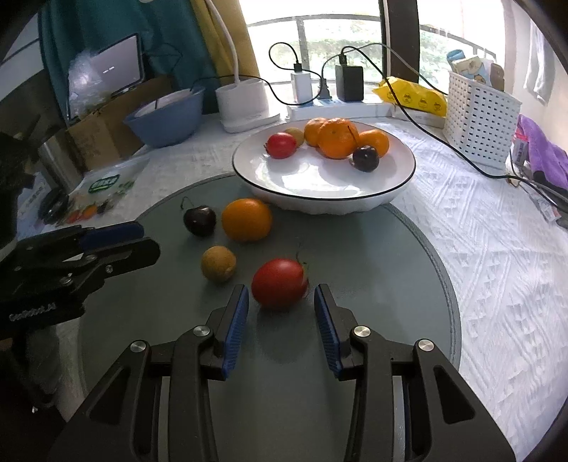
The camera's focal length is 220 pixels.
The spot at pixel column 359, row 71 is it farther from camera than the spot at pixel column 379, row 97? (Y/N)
N
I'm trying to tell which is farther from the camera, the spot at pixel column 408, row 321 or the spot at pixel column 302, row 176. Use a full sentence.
Of the spot at pixel column 408, row 321 and the spot at pixel column 302, row 176, the one with the larger depth is the spot at pixel column 302, row 176.
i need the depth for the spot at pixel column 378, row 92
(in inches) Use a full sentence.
The camera sees the spot at pixel column 378, row 92 at a depth of 11.8 inches.
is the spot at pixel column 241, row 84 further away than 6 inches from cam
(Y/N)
Y
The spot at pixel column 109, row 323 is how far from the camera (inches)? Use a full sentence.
In camera coordinates, the spot at pixel column 109, row 323 has a depth of 5.1 inches.
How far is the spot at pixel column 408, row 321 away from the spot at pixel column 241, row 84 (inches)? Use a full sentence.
The straight-line distance between the spot at pixel column 408, row 321 and the spot at pixel column 241, row 84 is 16.7 inches.
